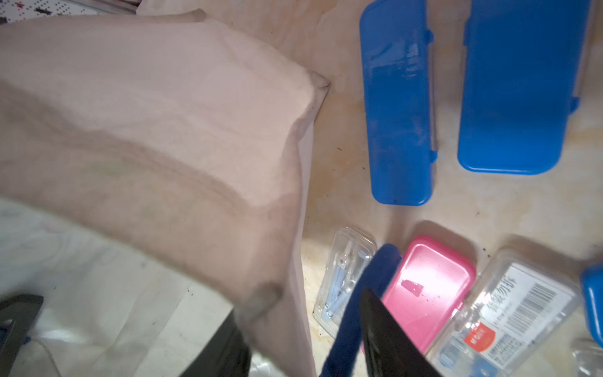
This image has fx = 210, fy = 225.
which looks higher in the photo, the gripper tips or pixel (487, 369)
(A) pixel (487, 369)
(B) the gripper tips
(B) the gripper tips
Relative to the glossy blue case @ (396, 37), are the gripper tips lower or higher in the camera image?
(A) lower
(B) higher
(A) lower
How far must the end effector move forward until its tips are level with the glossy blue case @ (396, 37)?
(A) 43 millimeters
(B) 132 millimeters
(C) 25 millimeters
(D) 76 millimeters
(B) 132 millimeters
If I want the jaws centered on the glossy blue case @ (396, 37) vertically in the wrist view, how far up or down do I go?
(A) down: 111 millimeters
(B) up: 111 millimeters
(B) up: 111 millimeters
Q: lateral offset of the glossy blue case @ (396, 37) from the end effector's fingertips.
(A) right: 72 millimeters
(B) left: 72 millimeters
(A) right: 72 millimeters
